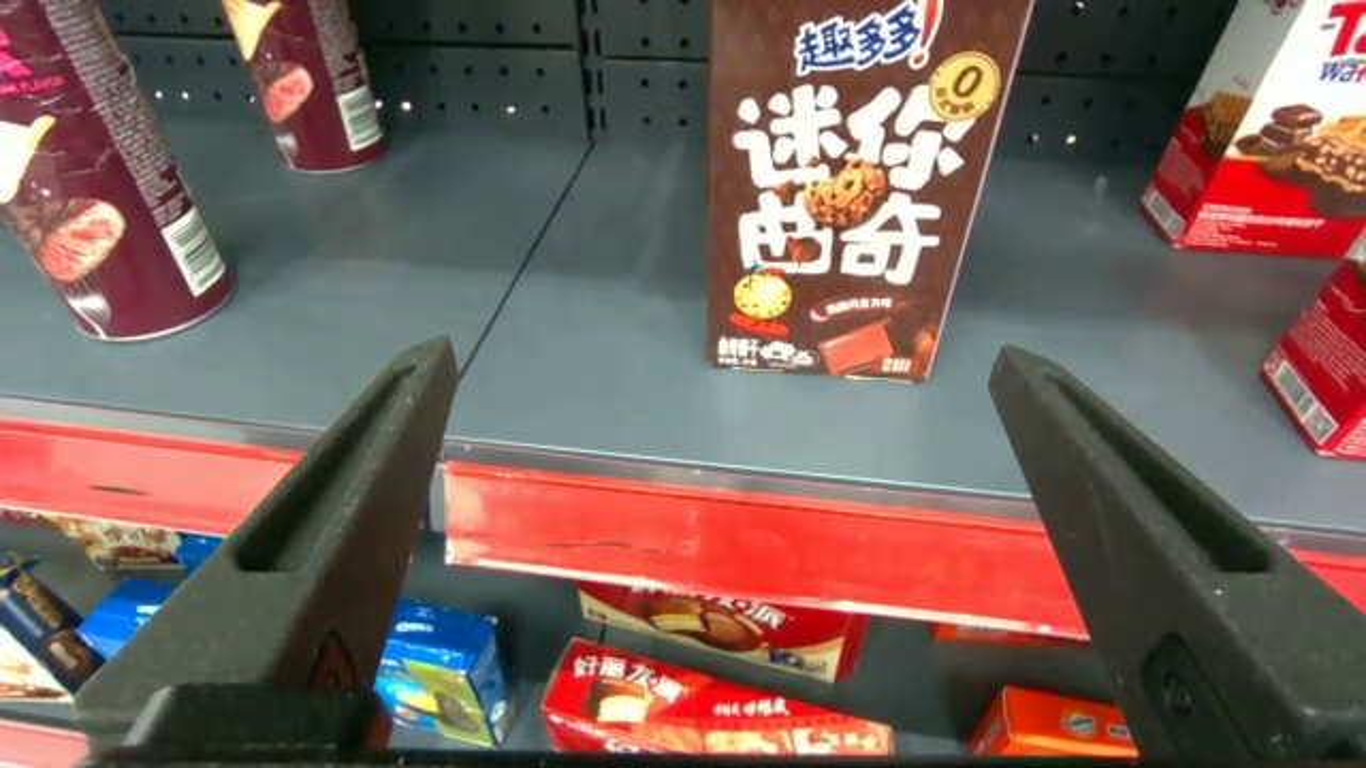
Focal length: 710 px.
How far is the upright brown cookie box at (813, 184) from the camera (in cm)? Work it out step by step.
Actual span: about 8.3 cm
Edge pixels: (712, 181), (980, 190)
Span in the image = sqrt((980 - 712)^2 + (190 - 181)^2) = 268 px
Depth = focal length * actual span / span in the image = 710 * 8.3 / 268 = 22.0 cm
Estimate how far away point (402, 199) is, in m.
0.396
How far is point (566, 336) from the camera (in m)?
0.300
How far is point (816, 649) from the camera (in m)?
0.560
